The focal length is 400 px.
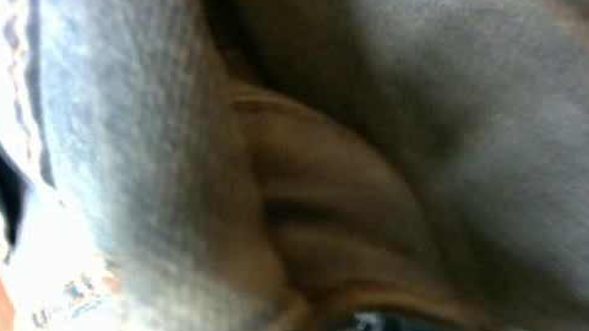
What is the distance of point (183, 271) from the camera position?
7.1 centimetres

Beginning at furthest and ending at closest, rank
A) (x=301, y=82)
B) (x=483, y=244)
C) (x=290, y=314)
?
(x=301, y=82) → (x=483, y=244) → (x=290, y=314)

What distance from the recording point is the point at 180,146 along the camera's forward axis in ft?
0.251

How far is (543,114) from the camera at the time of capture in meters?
0.080

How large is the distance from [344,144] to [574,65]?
48 mm

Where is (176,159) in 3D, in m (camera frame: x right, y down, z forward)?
(-0.022, -0.001, 0.076)

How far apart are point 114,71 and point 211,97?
20mm

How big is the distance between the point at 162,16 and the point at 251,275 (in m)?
0.054

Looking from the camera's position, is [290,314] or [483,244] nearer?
[290,314]

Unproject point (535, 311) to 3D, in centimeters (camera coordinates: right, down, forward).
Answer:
(5.5, 3.3, 8.7)

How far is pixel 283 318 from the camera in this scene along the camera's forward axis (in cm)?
7.0

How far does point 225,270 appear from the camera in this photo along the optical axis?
7.1 centimetres

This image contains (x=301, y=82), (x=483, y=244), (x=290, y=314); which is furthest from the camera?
(x=301, y=82)

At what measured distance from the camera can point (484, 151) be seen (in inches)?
3.47

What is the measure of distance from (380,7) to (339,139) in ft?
0.113

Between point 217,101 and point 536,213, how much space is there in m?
0.072

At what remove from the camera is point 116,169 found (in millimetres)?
78

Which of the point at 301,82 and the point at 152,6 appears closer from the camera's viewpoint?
the point at 152,6

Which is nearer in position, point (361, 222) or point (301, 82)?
point (361, 222)

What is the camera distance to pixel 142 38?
0.081 meters

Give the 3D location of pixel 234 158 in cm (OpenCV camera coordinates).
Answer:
(-1.2, -0.1, 8.0)

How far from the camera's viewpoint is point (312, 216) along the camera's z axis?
0.275ft

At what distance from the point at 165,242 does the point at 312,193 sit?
3.1 centimetres
